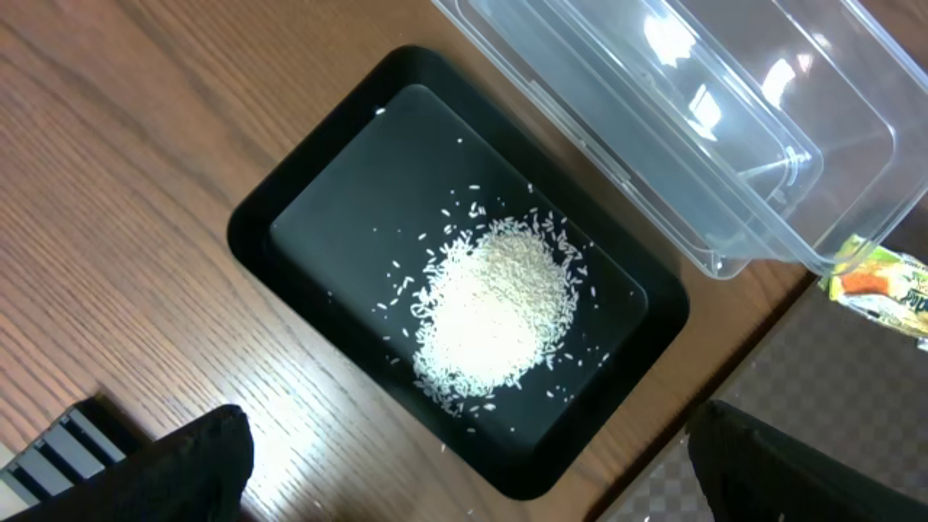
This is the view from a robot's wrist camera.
How is the snack wrapper positioned relative to the camera? Give its x, y, z in cm, where the axes are x right, y down, z forward. (31.9, 2.1, 35.9)
